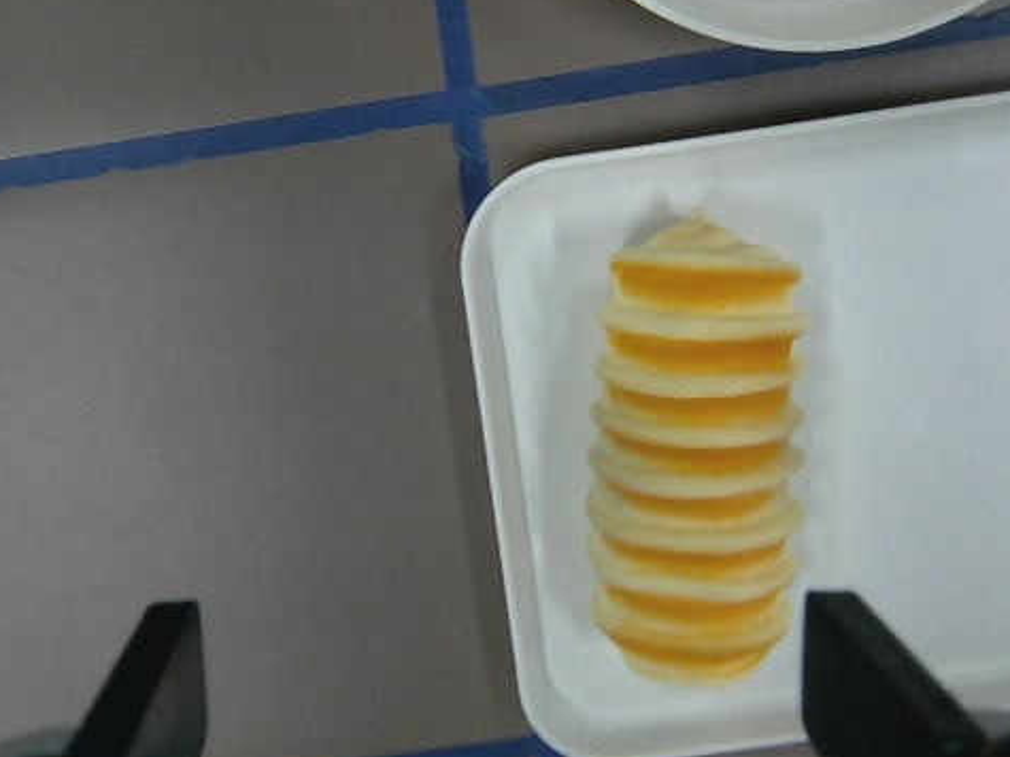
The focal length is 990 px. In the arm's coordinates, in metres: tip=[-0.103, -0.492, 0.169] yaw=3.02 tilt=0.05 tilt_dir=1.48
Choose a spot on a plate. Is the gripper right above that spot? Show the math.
Plate: at (940, 224)
Spot straight below the gripper: (458, 349)
Offset right in the image: about 0.159 m
Offset up in the image: about 0.040 m
Image right, in the arm's axes = (cos(yaw), sin(yaw)) = (cos(3.02), sin(3.02)) = (-0.993, 0.121)
Image up, in the arm's axes = (-sin(yaw), cos(yaw)) = (-0.121, -0.993)
Move = offset right * image right + offset up * image up = 0.159 * (-0.993, 0.121) + 0.040 * (-0.121, -0.993) = (-0.163, -0.020) m
New position = tip + move = (-0.103, -0.492) + (-0.163, -0.020) = (-0.266, -0.512) m
Length of the move = sqrt((-0.163)^2 + (-0.020)^2) = 0.164 m
Lined up (within 0.02 m)? 0.164 >= 0.02, so no
